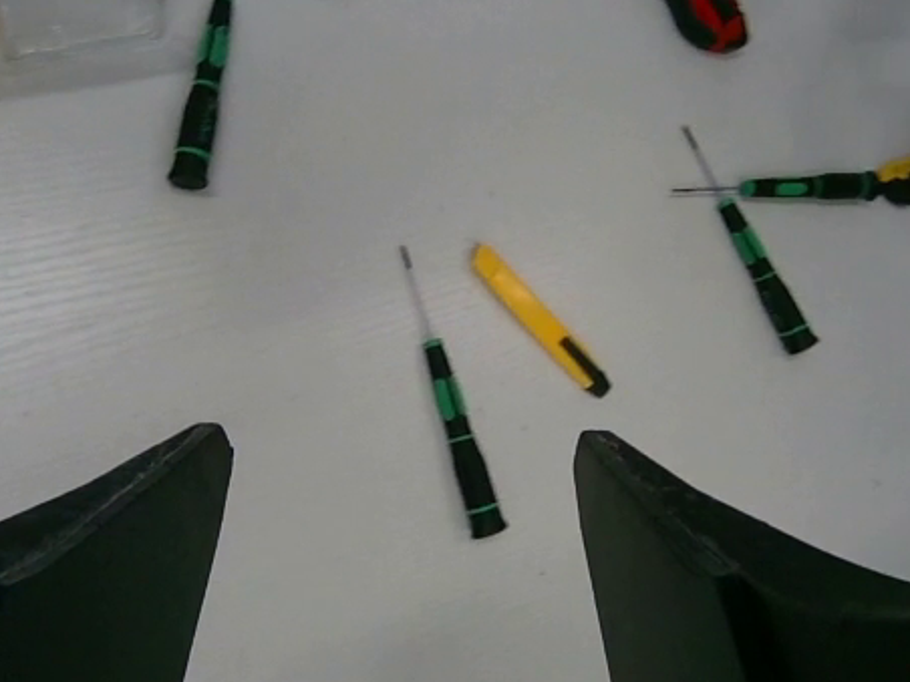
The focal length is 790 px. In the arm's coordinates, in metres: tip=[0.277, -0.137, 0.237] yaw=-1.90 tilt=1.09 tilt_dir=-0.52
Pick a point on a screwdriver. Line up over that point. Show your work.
Screwdriver: at (458, 413)
Going straight down, the gripper lands at: (256, 470)
Offset right in the picture ≈ 0.092 m
Offset up in the picture ≈ 0.028 m
Picture right, in the arm's axes = (cos(yaw), sin(yaw)) = (cos(-1.90), sin(-1.90)) = (-0.323, -0.946)
Picture up, in the arm's axes = (-sin(yaw), cos(yaw)) = (0.946, -0.323)
Move = offset right × picture right + offset up × picture up = 0.092 × (-0.323, -0.946) + 0.028 × (0.946, -0.323) = (-0.003, -0.096) m
Goal = tip + move = (0.277, -0.137) + (-0.003, -0.096) = (0.274, -0.233) m
Distance to move = √((-0.003)² + (-0.096)²) = 0.096 m
Already lined up (within 0.02 m)? 0.096 ≥ 0.02, so no
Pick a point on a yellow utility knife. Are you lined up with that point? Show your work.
Yellow utility knife: at (540, 318)
Going straight down, the gripper lands at: (256, 470)
Offset right in the picture ≈ 0.136 m
Offset up in the picture ≈ 0.077 m
Picture right, in the arm's axes = (cos(yaw), sin(yaw)) = (cos(-1.90), sin(-1.90)) = (-0.323, -0.946)
Picture up, in the arm's axes = (-sin(yaw), cos(yaw)) = (0.946, -0.323)
Move = offset right × picture right + offset up × picture up = 0.136 × (-0.323, -0.946) + 0.077 × (0.946, -0.323) = (0.029, -0.154) m
Goal = tip + move = (0.277, -0.137) + (0.029, -0.154) = (0.306, -0.291) m
Distance to move = √(0.029² + (-0.154)²) = 0.157 m
Lined up (within 0.02 m)? 0.157 ≥ 0.02, so no
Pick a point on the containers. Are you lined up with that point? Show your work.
Containers: at (79, 23)
Going straight down, the gripper lands at: (256, 470)
Offset right in the picture ≈ -0.087 m
Offset up in the picture ≈ 0.189 m
Picture right, in the arm's axes = (cos(yaw), sin(yaw)) = (cos(-1.90), sin(-1.90)) = (-0.323, -0.946)
Picture up, in the arm's axes = (-sin(yaw), cos(yaw)) = (0.946, -0.323)
Move = offset right × picture right + offset up × picture up = -0.087 × (-0.323, -0.946) + 0.189 × (0.946, -0.323) = (0.207, 0.021) m
Goal = tip + move = (0.277, -0.137) + (0.207, 0.021) = (0.484, -0.116) m
Distance to move = √(0.207² + 0.021²) = 0.208 m
Lined up (within 0.02 m)? 0.208 ≥ 0.02, so no
